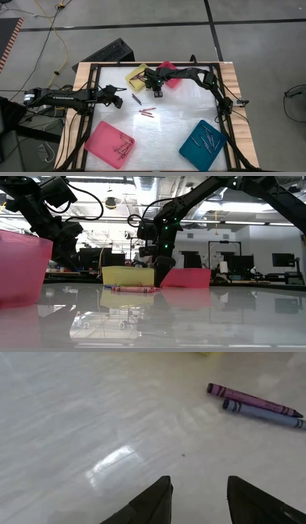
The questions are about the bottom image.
How would you describe where the blue-grey crayon seen at (268, 414) is, relative to the fingers, on all three gripper axes?
Answer:
right 0.067 meters / up 0.019 meters / forward 0.090 meters
For alignment with the purple crayon seen at (252, 398), how should the TCP move across and up or down in its own frame?
Answer:
right 0.052 meters / up 0.032 meters
Robot, how far forward along the gripper's axis is the purple crayon seen at (252, 398) from your fingertips?
Answer:
0.094 meters
